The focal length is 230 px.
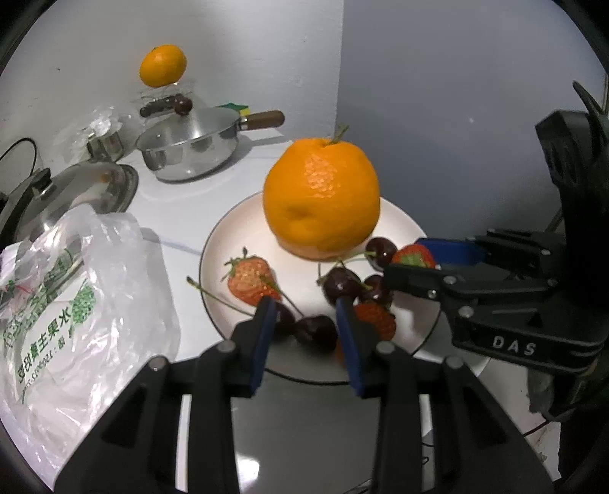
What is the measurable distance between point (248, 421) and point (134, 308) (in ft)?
0.35

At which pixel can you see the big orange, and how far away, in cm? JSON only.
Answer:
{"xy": [322, 198], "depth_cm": 14.2}

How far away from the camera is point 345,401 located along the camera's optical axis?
0.13 m

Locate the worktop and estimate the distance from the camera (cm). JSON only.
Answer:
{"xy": [243, 171], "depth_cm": 30.9}

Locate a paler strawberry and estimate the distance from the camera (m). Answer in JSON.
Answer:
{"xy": [249, 279], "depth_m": 0.149}

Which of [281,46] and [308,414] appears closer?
[308,414]

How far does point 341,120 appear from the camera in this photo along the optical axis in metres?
0.46

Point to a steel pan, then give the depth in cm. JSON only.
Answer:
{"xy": [190, 148], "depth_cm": 24.8}

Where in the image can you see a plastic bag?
(76,304)

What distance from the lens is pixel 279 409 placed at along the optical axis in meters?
0.12

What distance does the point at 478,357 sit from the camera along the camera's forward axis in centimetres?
14.1

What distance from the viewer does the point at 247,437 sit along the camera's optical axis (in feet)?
0.36

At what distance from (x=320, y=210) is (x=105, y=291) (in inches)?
6.49

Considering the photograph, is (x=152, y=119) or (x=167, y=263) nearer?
(x=167, y=263)

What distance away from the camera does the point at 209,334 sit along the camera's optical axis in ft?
0.51

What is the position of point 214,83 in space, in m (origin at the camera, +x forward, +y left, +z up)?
(0.452, 0.225, 0.412)

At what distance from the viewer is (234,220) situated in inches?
7.72

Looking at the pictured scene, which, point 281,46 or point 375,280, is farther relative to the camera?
point 281,46

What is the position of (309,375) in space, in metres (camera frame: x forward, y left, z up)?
(0.115, -0.003, -0.072)

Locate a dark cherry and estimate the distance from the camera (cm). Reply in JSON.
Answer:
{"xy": [318, 330], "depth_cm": 13.1}

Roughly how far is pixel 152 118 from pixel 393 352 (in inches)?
20.54

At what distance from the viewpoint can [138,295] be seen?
0.13 meters

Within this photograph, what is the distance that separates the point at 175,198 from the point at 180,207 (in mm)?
26
